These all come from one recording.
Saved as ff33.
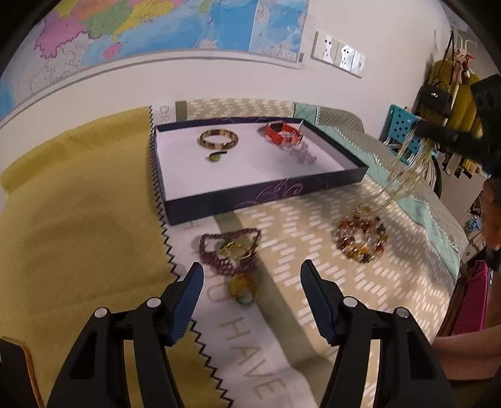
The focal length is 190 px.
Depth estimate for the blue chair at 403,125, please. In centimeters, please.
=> 60.3 centimetres
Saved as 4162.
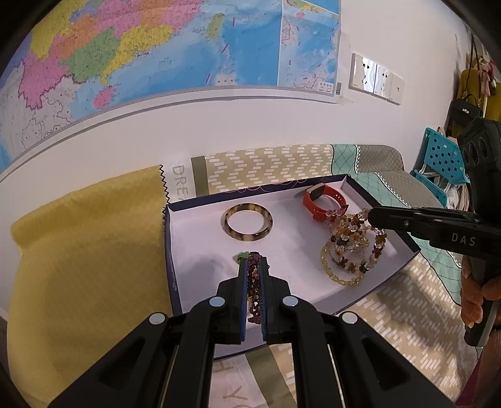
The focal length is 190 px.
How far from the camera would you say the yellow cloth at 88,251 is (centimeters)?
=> 19.8 centimetres
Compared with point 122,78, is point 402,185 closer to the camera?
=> no
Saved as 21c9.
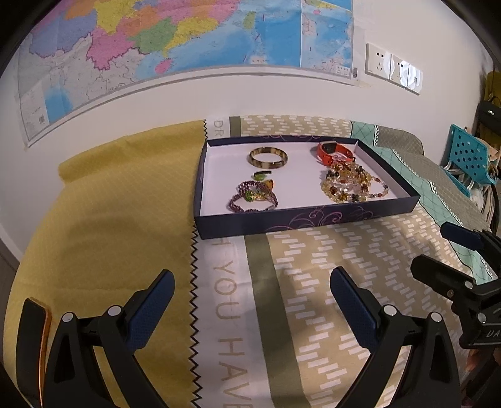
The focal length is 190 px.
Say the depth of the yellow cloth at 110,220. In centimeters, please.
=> 20.7 centimetres
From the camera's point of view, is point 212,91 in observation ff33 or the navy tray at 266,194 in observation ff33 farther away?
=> point 212,91 in observation ff33
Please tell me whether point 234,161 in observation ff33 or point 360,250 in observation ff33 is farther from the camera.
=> point 234,161 in observation ff33
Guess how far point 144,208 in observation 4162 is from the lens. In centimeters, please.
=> 26.9 centimetres
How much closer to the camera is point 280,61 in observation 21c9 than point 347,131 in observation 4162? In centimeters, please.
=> 8.7 centimetres
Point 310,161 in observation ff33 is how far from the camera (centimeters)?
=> 28.1 centimetres
